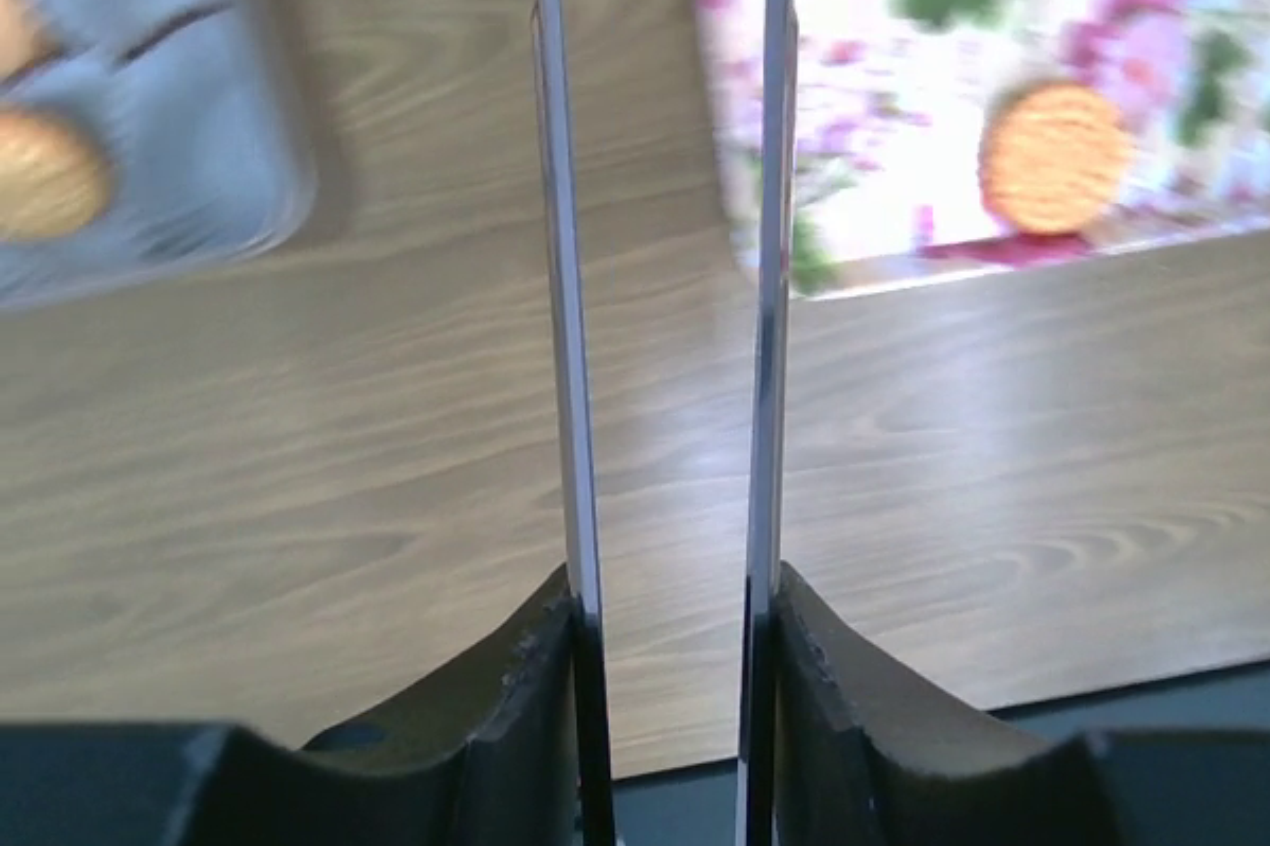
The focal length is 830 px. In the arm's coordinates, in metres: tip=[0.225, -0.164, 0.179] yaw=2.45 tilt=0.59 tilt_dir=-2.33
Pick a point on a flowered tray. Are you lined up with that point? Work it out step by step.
Flowered tray: at (1226, 62)
Going straight down, the gripper lands at: (659, 396)
Gap right in the picture ≈ 0.195 m
Gap up in the picture ≈ 0.114 m
Picture right, in the arm's axes = (cos(yaw), sin(yaw)) = (cos(2.45), sin(2.45)) = (-0.770, 0.638)
Picture up, in the arm's axes = (-sin(yaw), cos(yaw)) = (-0.638, -0.770)
Move = gap right × picture right + gap up × picture up = 0.195 × (-0.770, 0.638) + 0.114 × (-0.638, -0.770) = (-0.223, 0.037) m
Target = tip + move = (0.225, -0.164) + (-0.223, 0.037) = (0.002, -0.127) m
Distance to move = √((-0.223)² + 0.037²) = 0.226 m
Lined up (within 0.02 m)? 0.226 ≥ 0.02, so no
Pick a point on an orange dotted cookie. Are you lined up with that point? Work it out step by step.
Orange dotted cookie: at (54, 172)
Going straight down, the gripper lands at: (659, 396)
Gap right in the picture ≈ -0.191 m
Gap up in the picture ≈ 0.079 m
Picture right, in the arm's axes = (cos(yaw), sin(yaw)) = (cos(2.45), sin(2.45)) = (-0.770, 0.638)
Picture up, in the arm's axes = (-sin(yaw), cos(yaw)) = (-0.638, -0.770)
Move = gap right × picture right + gap up × picture up = -0.191 × (-0.770, 0.638) + 0.079 × (-0.638, -0.770) = (0.097, -0.183) m
Target = tip + move = (0.225, -0.164) + (0.097, -0.183) = (0.322, -0.347) m
Distance to move = √(0.097² + (-0.183)²) = 0.207 m
Lined up (within 0.02 m)? 0.207 ≥ 0.02, so no
